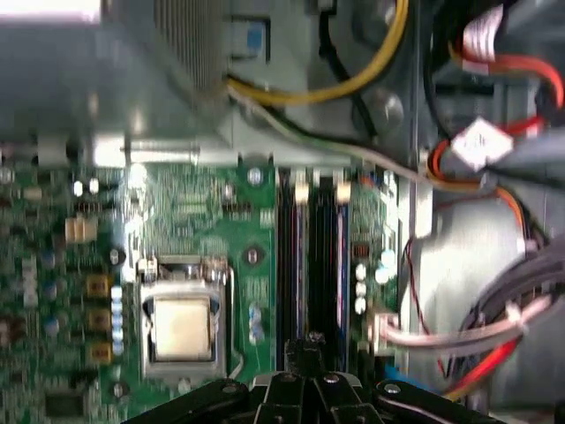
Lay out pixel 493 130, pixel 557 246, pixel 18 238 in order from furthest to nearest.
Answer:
pixel 18 238 → pixel 557 246 → pixel 493 130

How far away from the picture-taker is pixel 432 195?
0.199 meters

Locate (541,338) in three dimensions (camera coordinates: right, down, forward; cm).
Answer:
(16.5, 7.7, 22.0)

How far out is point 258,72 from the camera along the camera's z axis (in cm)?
19.8

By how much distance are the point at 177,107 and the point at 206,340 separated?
13.3cm

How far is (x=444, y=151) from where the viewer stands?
164 mm

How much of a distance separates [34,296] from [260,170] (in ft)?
0.466

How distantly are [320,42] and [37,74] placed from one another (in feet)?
0.527

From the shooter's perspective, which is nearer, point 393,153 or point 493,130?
point 493,130

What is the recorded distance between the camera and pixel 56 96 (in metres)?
0.088

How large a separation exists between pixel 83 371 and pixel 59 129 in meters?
0.136

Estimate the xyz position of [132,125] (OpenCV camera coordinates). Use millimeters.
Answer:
(-54, -33, 127)

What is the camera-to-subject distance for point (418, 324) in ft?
0.685

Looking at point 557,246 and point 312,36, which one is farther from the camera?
point 312,36

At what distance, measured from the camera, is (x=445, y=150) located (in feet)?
0.535

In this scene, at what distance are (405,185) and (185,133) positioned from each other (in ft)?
0.405

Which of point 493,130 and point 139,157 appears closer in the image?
point 493,130

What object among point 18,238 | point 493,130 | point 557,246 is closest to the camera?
point 493,130

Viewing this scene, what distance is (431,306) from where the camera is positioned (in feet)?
0.693

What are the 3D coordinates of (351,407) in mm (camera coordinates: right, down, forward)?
(18, 49, 89)

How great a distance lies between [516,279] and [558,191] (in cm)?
3.9

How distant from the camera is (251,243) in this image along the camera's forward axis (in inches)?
7.56

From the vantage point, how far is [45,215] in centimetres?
18.8
